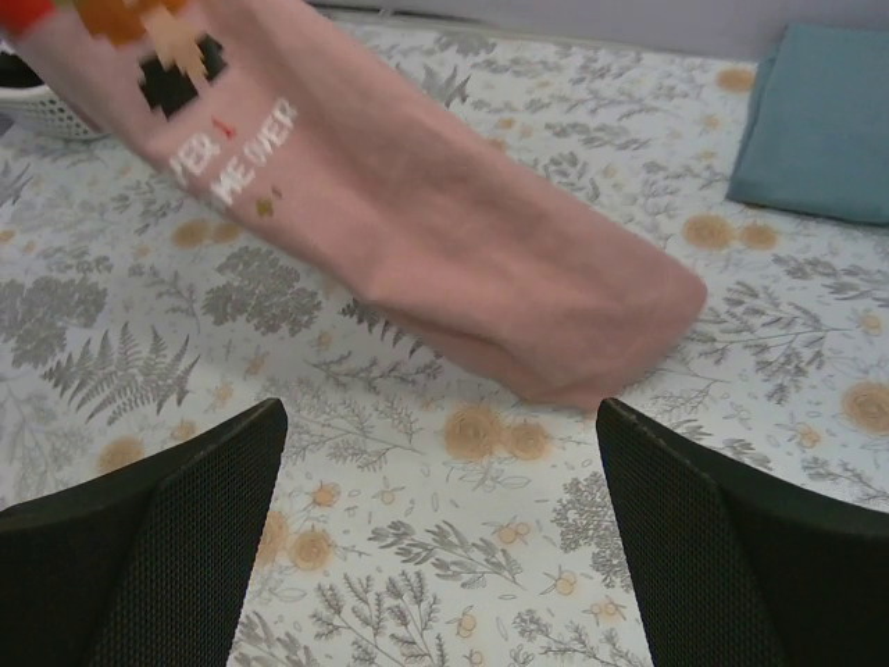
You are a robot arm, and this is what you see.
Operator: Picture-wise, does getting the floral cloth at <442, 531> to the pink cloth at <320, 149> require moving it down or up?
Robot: up
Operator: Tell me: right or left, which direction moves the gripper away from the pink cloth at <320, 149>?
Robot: right
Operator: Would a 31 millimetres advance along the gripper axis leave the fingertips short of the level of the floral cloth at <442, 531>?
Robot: yes
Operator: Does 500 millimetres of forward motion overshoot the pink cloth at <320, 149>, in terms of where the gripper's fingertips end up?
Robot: yes
